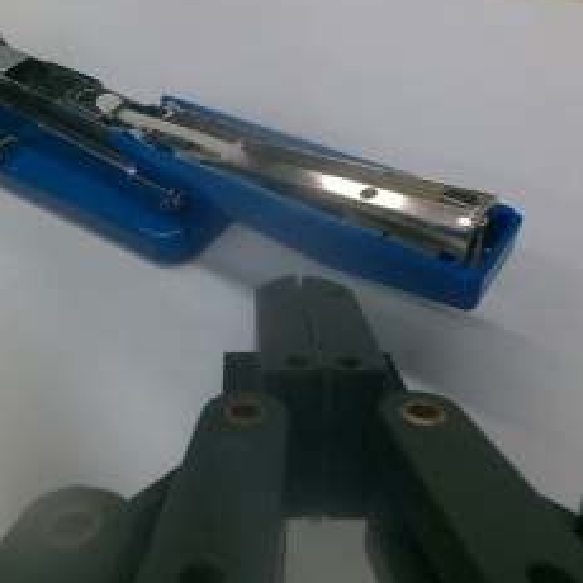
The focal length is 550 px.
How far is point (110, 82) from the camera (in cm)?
24.9
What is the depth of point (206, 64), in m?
0.250
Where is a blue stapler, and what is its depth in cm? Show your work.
Pixel: (166, 168)
Edges: (192, 257), (238, 120)
Span in pixels = √((238 − 192)² + (257 − 120)²) = 145 px
Actual span ≈ 4.3 cm
Depth = focal length × actual span / span in pixels = 550 × 4.3 / 145 = 16.3 cm
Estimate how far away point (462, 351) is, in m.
0.140
